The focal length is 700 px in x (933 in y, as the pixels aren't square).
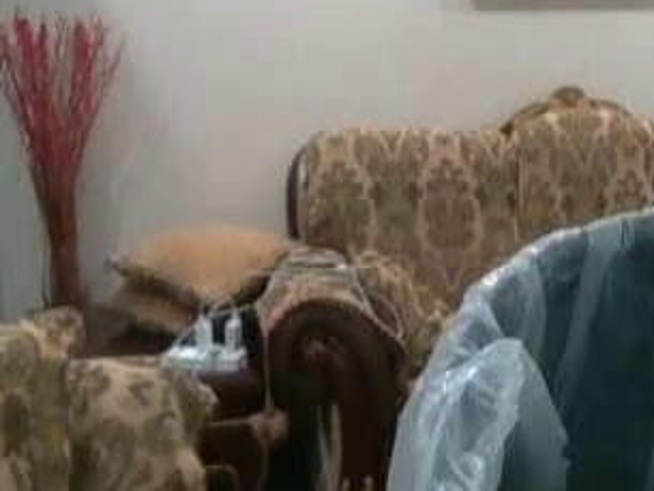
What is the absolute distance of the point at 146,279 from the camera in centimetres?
220.9

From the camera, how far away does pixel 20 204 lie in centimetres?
265.0

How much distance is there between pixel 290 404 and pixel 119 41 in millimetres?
1325

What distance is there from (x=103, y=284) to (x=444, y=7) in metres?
1.46

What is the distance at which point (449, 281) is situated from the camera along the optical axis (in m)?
2.35

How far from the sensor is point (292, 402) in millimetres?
1820

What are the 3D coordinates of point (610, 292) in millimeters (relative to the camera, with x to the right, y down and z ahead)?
(107, 13, 255)

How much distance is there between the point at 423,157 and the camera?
240.9 centimetres

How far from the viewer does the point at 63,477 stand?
1.15 m

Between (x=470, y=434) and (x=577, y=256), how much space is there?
92mm

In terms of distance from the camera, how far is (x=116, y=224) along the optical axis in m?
2.67

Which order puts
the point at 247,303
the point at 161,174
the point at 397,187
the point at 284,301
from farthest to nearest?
the point at 161,174 → the point at 397,187 → the point at 247,303 → the point at 284,301

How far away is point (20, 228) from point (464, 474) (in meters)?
2.73

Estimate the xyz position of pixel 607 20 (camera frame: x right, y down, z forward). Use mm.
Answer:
(1102, -662, 2694)

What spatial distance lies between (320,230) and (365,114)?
0.48m

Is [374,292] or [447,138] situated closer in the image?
[374,292]

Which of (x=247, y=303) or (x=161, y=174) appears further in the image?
(x=161, y=174)

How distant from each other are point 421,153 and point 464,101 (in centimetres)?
38.8

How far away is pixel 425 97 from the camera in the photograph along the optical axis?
2.68 meters

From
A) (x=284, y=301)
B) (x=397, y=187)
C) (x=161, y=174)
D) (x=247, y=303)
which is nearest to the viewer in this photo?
(x=284, y=301)

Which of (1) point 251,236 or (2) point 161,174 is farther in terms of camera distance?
(2) point 161,174

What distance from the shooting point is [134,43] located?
261.0 cm

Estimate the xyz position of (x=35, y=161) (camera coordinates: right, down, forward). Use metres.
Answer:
(-0.961, -0.203, 2.415)
